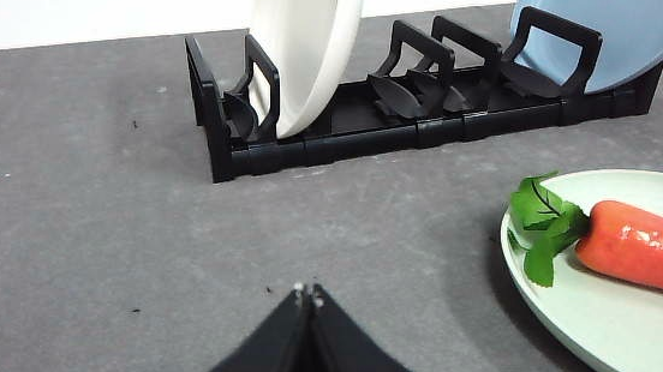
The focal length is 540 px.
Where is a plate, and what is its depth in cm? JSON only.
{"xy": [623, 327], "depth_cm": 28.2}
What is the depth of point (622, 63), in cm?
47.6
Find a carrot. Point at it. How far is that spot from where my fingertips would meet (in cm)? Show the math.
Where the fingertips would meet: pixel (307, 303), depth ≈ 13.3 cm
Carrot: pixel (631, 245), depth ≈ 29.2 cm
Ahead = object depth - fingertip depth = 29.2 - 13.3 = 15.9 cm
Right of the fingertips ≈ 17.2 cm
Down from the fingertips ≈ 0.1 cm
Straight-line distance = √(ahead² + right² + down²) = √(15.9² + 17.2² + 0.1²) = 23.4 cm
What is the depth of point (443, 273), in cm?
32.4
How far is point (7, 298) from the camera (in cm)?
30.9
